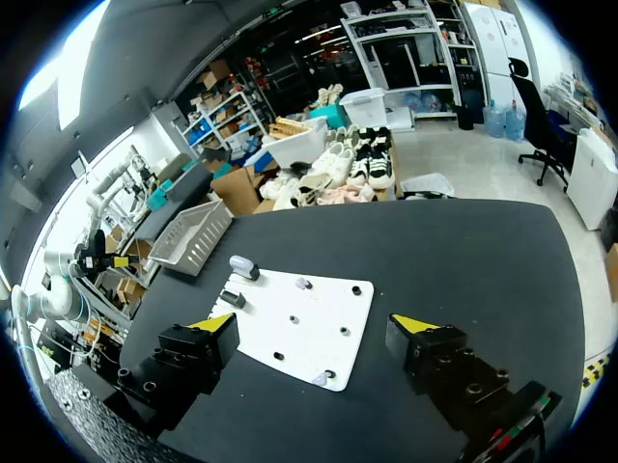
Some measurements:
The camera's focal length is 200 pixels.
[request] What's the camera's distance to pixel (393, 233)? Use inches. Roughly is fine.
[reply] I'd say 13 in.
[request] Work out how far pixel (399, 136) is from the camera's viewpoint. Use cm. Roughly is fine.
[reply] Roughly 217 cm.
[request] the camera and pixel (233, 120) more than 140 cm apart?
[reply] yes
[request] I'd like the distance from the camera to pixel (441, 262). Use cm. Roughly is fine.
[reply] Depth: 26 cm.
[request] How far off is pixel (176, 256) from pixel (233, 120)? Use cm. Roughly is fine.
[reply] Roughly 373 cm.
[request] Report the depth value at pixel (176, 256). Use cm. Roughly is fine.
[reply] I'd estimate 65 cm.
